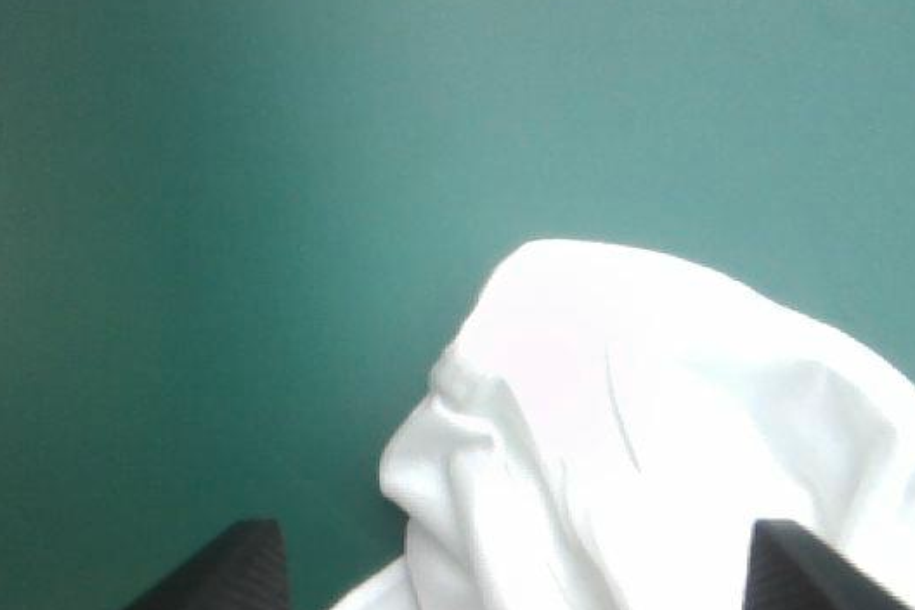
On which side, left or right, of the fingers is the T-shirt at (661,503)? right
Tell me the distance from the viewpoint to the T-shirt at (661,503). In millimeters, please. 209
